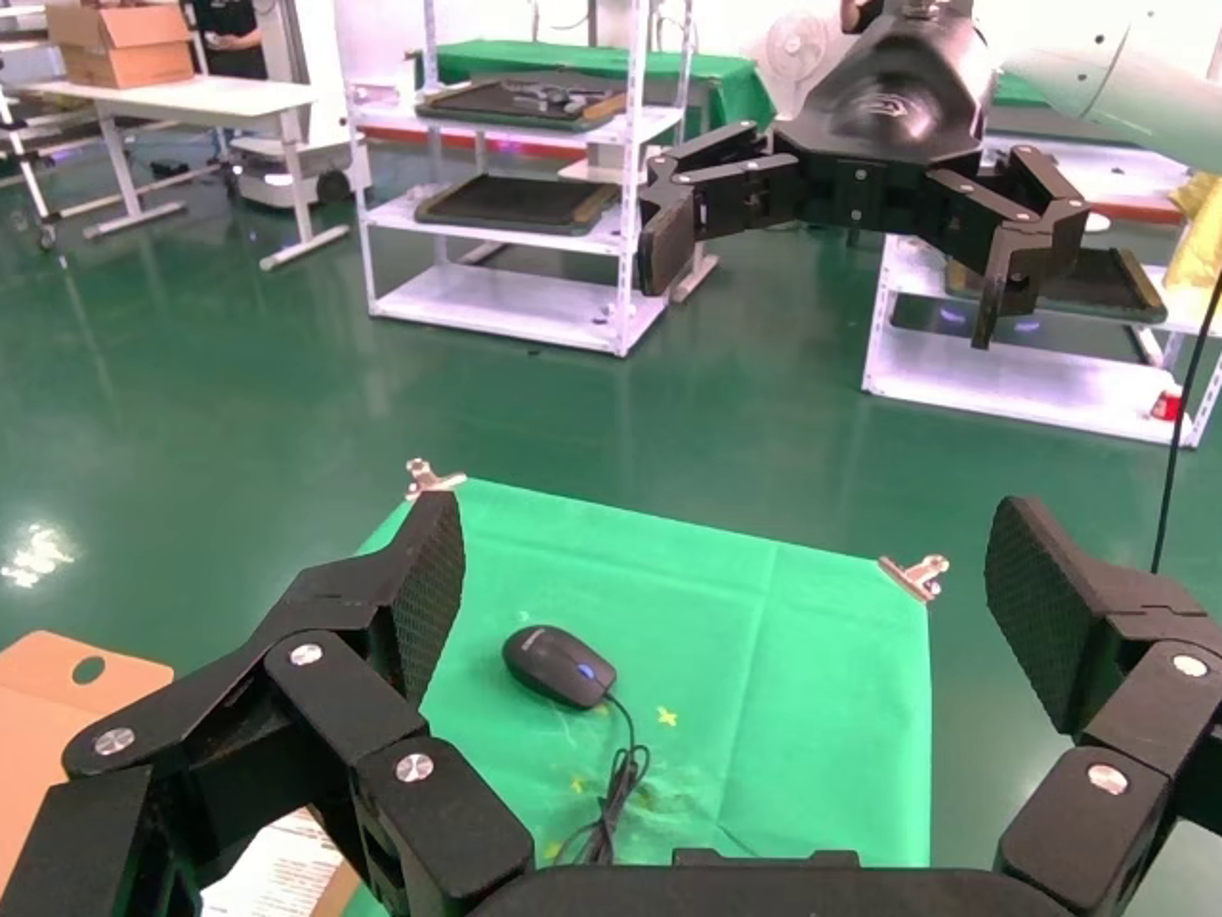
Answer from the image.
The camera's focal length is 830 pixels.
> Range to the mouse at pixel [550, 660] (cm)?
It's roughly 66.9 cm from the lens.
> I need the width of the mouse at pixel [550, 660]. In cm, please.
5.3 cm wide.
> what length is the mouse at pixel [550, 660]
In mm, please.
It comes to about 91 mm.
